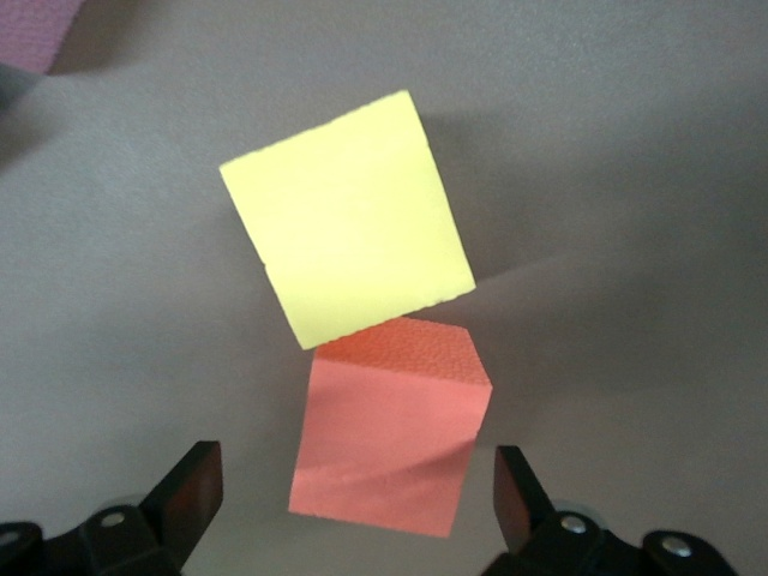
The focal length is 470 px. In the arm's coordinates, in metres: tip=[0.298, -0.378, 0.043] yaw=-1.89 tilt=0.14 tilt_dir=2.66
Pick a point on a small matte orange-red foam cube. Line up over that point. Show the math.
Small matte orange-red foam cube: pixel (391, 433)
Going straight down, the gripper lands at: (358, 469)
Error right in the image ~ 0.012 m
Error up in the image ~ 0.018 m
Image right, in the arm's axes = (cos(yaw), sin(yaw)) = (cos(-1.89), sin(-1.89)) = (-0.314, -0.949)
Image up, in the arm's axes = (-sin(yaw), cos(yaw)) = (0.949, -0.314)
Move = error right * image right + error up * image up = 0.012 * (-0.314, -0.949) + 0.018 * (0.949, -0.314) = (0.013, -0.017) m
Goal = tip + move = (0.298, -0.378) + (0.013, -0.017) = (0.311, -0.395) m
Distance to move = sqrt(0.013**2 + (-0.017)**2) = 0.021 m
Lined up before moving (within 0.02 m)? 0.021 >= 0.02, so no
